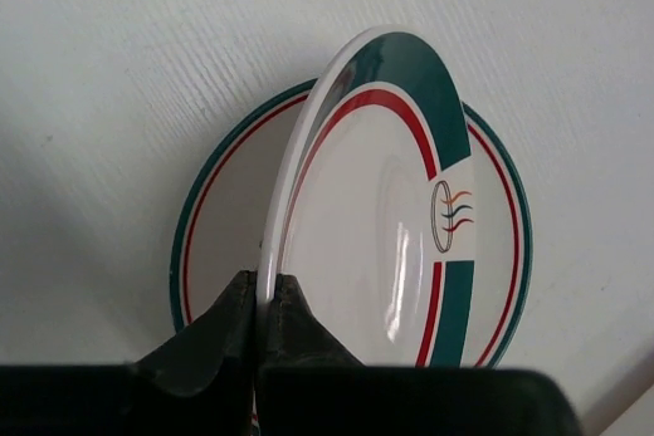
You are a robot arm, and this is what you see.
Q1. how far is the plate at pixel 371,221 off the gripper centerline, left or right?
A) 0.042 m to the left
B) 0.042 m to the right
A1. B) 0.042 m to the right

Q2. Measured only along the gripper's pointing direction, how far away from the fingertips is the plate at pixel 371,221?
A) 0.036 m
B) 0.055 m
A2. B) 0.055 m

